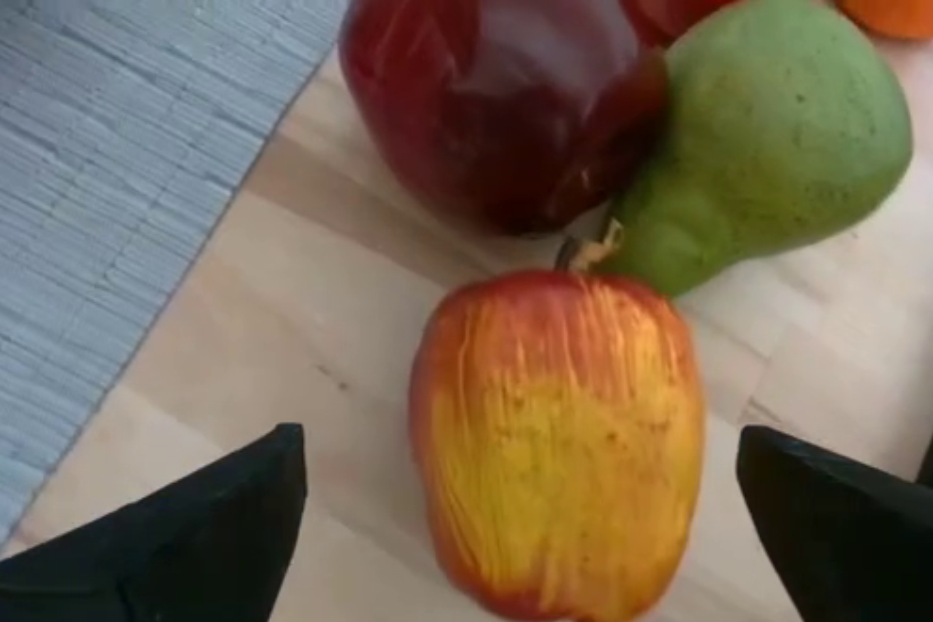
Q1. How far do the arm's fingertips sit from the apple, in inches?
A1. Looks like 0.9 inches.

